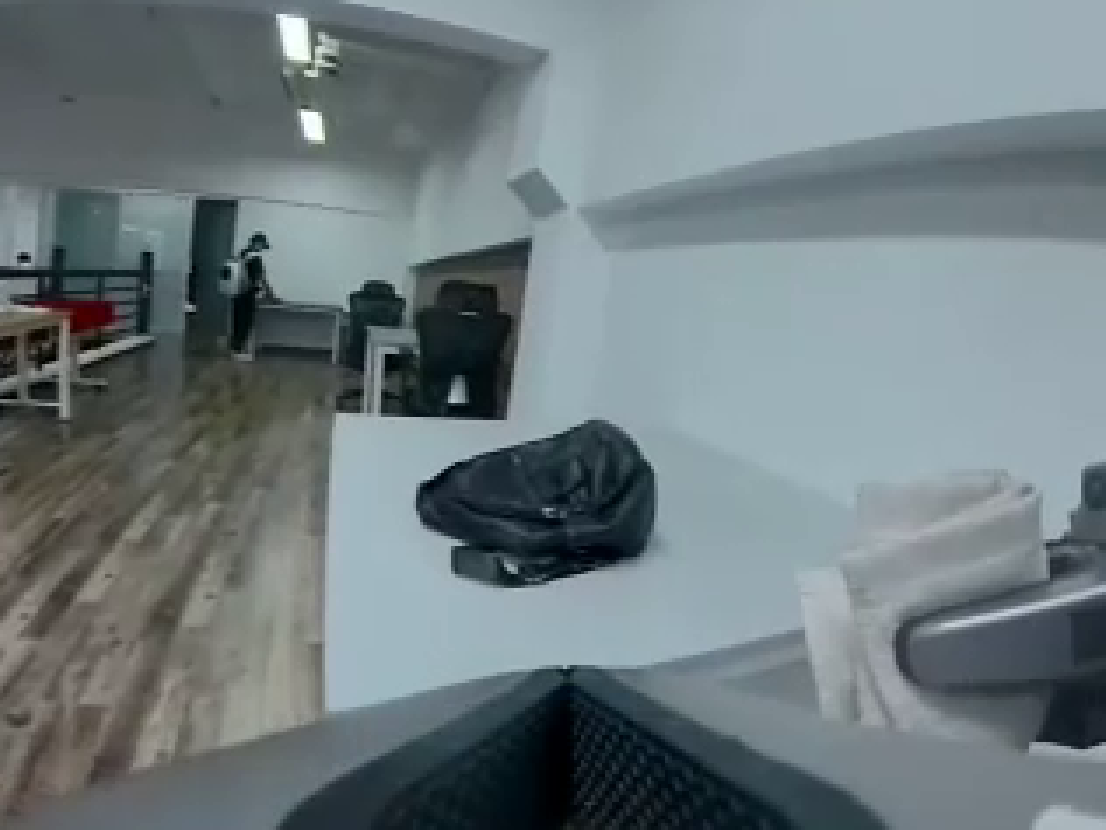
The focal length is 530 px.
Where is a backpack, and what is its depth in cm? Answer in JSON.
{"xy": [540, 492], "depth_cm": 77.0}
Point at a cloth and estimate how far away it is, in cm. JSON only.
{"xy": [929, 579], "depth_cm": 16.2}
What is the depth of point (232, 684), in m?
1.22
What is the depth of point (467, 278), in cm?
425.9
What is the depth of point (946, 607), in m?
0.16
